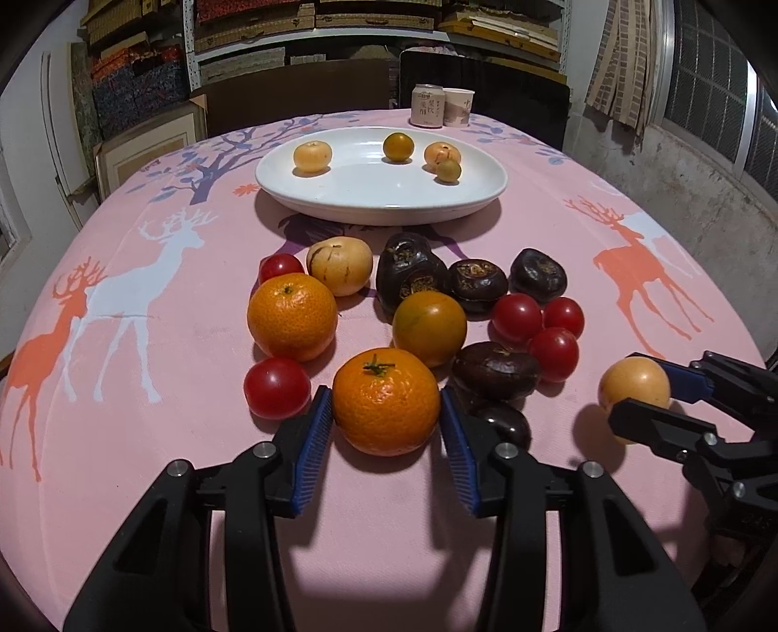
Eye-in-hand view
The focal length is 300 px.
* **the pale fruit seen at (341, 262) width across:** 1.5 inches
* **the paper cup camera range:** 18.8 inches
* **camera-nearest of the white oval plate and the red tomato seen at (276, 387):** The red tomato
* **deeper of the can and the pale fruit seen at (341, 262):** The can
